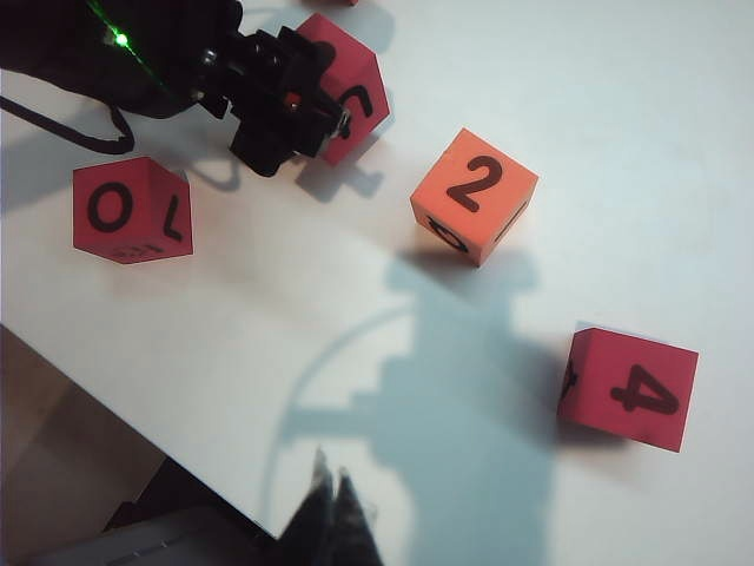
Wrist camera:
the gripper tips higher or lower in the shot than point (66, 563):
higher
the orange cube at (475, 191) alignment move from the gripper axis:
0.055 metres right, then 0.030 metres down
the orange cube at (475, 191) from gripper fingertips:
0.224 metres
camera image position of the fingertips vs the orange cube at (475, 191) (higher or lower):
lower
